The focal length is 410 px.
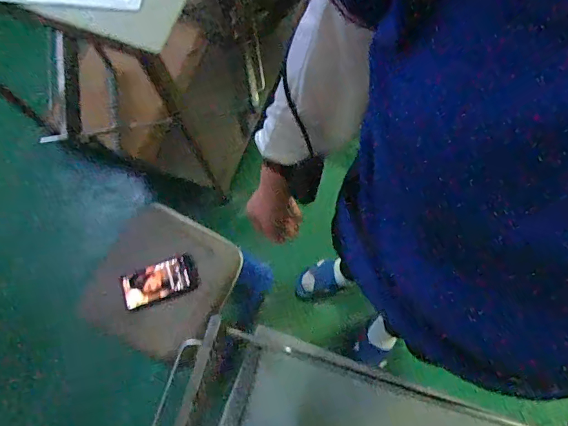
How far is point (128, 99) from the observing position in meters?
0.92

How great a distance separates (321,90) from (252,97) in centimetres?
66.0

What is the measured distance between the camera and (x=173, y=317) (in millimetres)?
921

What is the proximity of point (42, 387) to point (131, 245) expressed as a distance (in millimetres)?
326

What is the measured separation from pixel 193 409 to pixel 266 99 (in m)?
0.73

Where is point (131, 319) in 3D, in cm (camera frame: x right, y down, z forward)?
(-33.3, 23.3, 89.6)

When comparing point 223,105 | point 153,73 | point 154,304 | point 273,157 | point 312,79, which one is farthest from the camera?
point 223,105

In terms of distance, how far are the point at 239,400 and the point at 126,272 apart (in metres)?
0.37

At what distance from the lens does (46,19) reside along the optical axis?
0.69 m

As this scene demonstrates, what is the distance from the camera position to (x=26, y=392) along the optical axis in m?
0.79

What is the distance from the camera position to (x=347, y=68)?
1.261ft

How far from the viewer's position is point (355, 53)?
14.42 inches

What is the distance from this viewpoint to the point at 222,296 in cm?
94.6

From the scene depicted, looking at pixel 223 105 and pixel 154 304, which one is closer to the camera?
pixel 154 304

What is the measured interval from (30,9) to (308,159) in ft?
1.93

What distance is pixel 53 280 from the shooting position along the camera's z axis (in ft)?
2.87

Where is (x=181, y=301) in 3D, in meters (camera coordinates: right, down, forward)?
(-0.232, 0.199, 0.925)

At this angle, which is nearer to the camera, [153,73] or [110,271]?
[153,73]

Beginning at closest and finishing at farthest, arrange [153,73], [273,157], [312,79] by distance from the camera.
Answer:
[312,79] → [273,157] → [153,73]

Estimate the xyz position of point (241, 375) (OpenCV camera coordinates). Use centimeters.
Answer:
(-8.4, 32.5, 81.8)

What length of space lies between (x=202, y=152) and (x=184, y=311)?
450mm

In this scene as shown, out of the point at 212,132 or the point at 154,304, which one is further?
the point at 212,132

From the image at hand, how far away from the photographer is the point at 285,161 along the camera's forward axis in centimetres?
50.4
